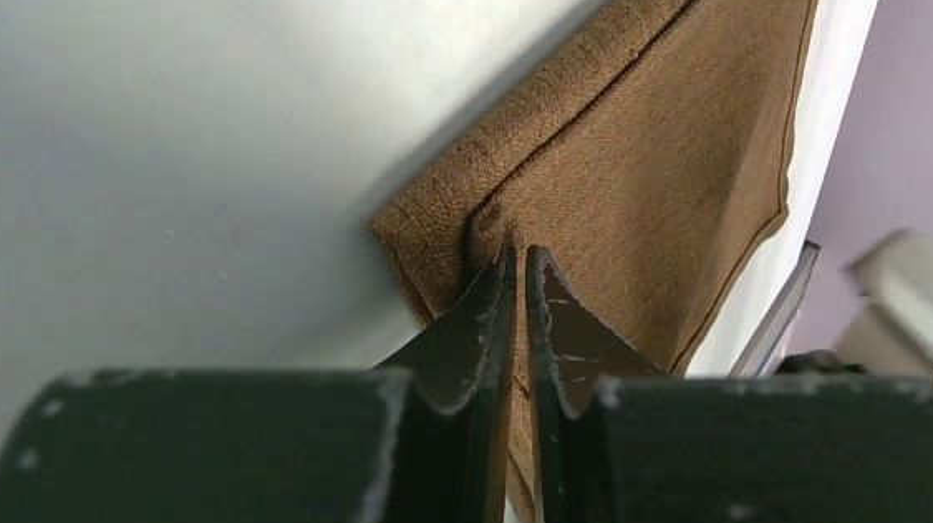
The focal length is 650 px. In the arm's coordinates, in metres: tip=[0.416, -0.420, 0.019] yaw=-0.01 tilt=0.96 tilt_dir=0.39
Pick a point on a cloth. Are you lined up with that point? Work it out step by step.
Cloth: pixel (635, 159)
Going straight down, the gripper lands at: (495, 249)
Gap right in the image ≈ 0.055 m
Gap up in the image ≈ 0.001 m
Image right, in the arm's axes = (cos(yaw), sin(yaw)) = (cos(-0.01), sin(-0.01)) = (1.000, -0.010)
Image up, in the arm's axes = (-sin(yaw), cos(yaw)) = (0.010, 1.000)
Move = gap right × image right + gap up × image up = 0.055 × (1.000, -0.010) + 0.001 × (0.010, 1.000) = (0.055, 0.000) m
New position = tip + move = (0.416, -0.420) + (0.055, 0.000) = (0.471, -0.420) m
Length of the move = √(0.055² + 0.000²) = 0.055 m
Lined up (within 0.02 m)? 0.055 ≥ 0.02, so no
